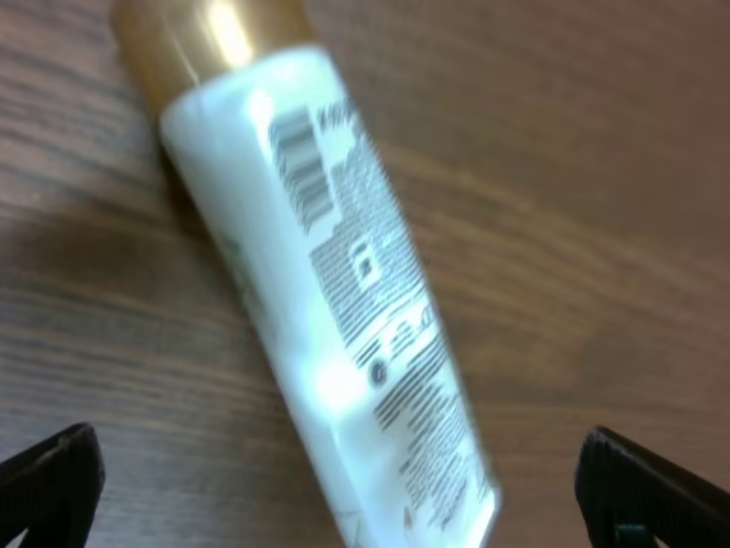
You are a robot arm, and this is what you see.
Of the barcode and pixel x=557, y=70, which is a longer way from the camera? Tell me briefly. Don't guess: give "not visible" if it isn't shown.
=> I'd go with pixel x=557, y=70.
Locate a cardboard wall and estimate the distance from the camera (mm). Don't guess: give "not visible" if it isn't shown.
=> not visible
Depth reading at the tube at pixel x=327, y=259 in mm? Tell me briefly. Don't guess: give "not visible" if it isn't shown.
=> The camera is 125 mm from the tube at pixel x=327, y=259.
